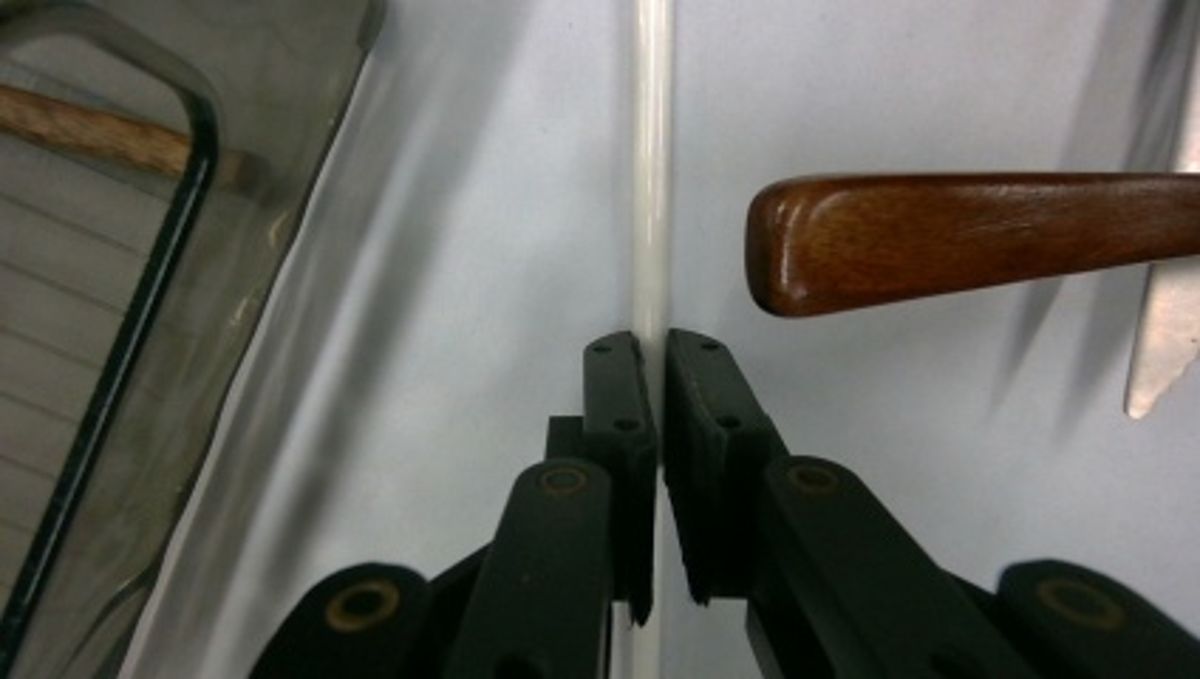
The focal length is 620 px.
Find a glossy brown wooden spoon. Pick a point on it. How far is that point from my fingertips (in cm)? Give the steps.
Where the fingertips would meet: pixel (651, 380), depth ~ 11.4 cm
Glossy brown wooden spoon: pixel (977, 239), depth ~ 7.3 cm
Ahead = object depth - fingertip depth = 7.3 - 11.4 = -4.1 cm
Right of the fingertips ~ 3.6 cm
Down from the fingertips ~ -2.0 cm
Total distance = sqrt(ahead**2 + right**2 + down**2) = sqrt((-4.1)**2 + 3.6**2 + (-2.0)**2) = 5.8 cm
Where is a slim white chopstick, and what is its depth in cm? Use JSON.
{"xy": [652, 171], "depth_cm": 10.6}
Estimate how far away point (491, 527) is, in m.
0.111
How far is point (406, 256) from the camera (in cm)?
10.6
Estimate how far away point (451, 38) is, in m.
0.103
